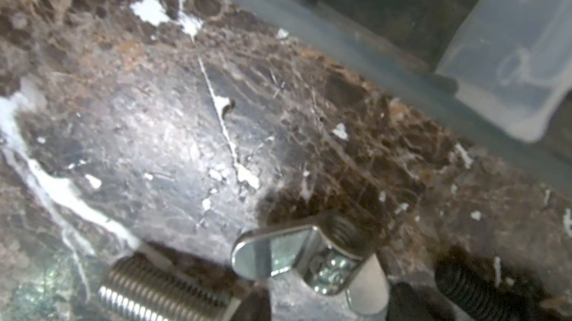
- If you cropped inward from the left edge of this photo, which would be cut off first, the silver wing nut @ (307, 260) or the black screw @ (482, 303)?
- the silver wing nut
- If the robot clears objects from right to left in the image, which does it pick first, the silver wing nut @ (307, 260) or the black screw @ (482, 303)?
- the black screw
